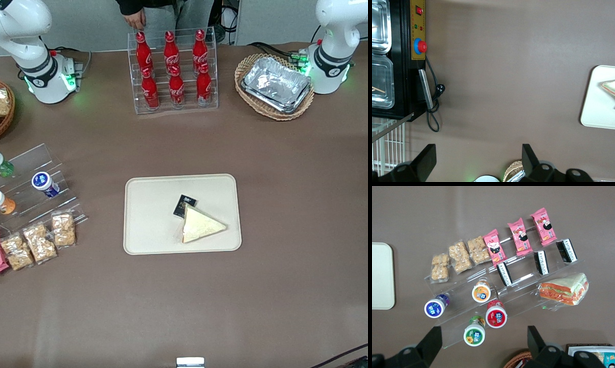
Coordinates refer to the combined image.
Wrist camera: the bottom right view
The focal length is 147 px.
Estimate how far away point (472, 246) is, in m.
0.54
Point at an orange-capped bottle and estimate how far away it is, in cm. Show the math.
Location: (481, 292)
Edges: (481, 280), (481, 303)
Size in pixels = 303 − 280 = 23 px
True size ≈ 6.8 cm
Distance = focal length × true size / size in pixels = 147 × 6.8 / 23 = 43.5 cm
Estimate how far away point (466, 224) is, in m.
0.56
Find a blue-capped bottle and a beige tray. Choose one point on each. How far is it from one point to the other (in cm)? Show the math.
Blue-capped bottle: at (437, 306), depth ≈ 42.6 cm
Beige tray: at (381, 277), depth ≈ 57.9 cm
Gap in the image plane ≈ 29.6 cm
Depth gap = 57.9 − 42.6 = 15.3 cm
Distance = √(gap in the image plane² + depth gap²) = √(29.6² + 15.3²) = 33.3 cm
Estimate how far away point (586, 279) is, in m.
0.42
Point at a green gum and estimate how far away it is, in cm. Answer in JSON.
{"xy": [474, 331], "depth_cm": 37.5}
